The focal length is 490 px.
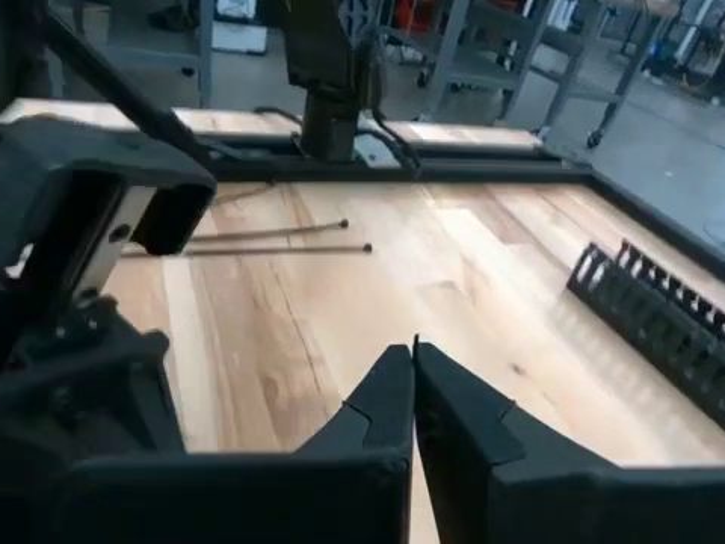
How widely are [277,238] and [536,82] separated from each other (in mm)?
3507

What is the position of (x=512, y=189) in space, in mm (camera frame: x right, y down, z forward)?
(181, -99, 589)

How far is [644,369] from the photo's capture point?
0.365 metres

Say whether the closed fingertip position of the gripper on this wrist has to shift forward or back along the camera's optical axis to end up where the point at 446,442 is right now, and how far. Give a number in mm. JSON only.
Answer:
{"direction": "back", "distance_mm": 33}

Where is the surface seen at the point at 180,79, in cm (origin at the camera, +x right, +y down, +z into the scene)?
(-101.2, -106.9, 270.9)

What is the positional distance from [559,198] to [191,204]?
53.7 cm

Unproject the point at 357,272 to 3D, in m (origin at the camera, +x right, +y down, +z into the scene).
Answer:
(-0.004, 0.001, 0.390)

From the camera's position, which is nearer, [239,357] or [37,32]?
[37,32]

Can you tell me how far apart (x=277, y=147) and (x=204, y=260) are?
19.9 centimetres

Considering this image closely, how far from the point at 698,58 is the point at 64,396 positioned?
5.795 metres

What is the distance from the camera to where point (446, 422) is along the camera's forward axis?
0.249 feet

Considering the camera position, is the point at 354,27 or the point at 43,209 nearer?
the point at 43,209

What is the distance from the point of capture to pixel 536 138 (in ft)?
2.415

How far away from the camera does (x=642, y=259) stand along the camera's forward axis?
0.410 m

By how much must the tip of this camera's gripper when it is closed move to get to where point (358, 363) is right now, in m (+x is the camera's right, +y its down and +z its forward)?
(-0.014, 0.040, 0.204)

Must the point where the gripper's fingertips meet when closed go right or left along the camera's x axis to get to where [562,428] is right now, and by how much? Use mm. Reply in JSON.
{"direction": "right", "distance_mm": 114}

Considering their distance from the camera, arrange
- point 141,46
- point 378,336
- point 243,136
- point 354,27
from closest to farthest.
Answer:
point 378,336 < point 354,27 < point 243,136 < point 141,46

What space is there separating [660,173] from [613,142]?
0.448 m

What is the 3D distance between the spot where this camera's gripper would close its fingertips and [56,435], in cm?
9.6

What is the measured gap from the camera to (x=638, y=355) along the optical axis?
37.7 centimetres

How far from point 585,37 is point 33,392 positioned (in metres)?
3.416

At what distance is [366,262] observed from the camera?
0.404 meters

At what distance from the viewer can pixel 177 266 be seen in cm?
35.2

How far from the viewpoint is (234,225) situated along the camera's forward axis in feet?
1.341

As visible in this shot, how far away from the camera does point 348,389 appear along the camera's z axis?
0.294 m

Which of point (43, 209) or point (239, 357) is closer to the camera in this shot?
point (43, 209)

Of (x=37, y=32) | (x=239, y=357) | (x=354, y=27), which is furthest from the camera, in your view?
(x=354, y=27)
